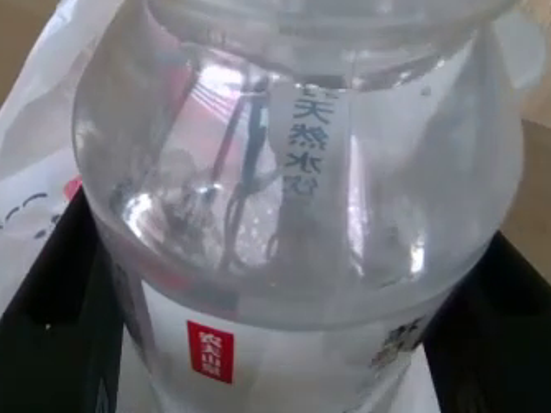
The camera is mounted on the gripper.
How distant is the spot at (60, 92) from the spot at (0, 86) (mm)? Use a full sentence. The distance of the spot at (0, 86) from the spot at (60, 92) is about 153 mm.
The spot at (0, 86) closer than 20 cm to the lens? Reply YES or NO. NO
